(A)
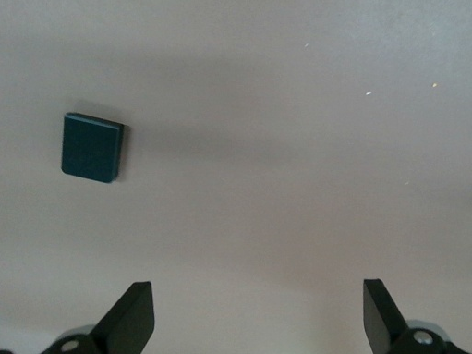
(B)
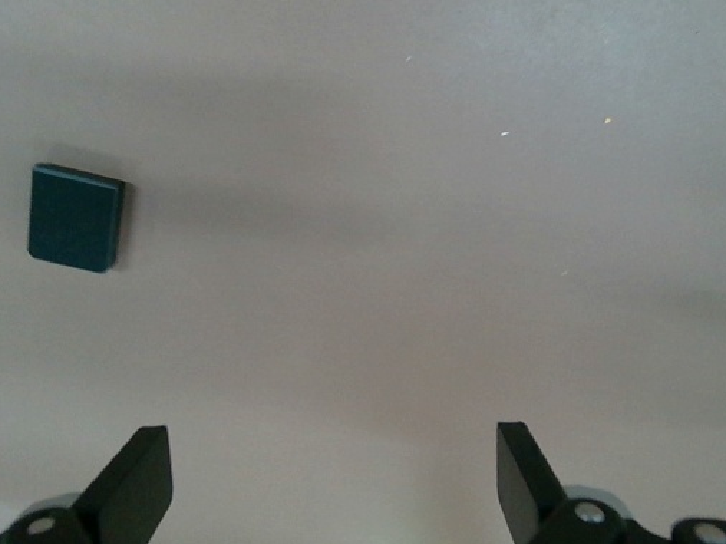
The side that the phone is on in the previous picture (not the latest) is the left.
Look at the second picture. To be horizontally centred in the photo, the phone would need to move right.
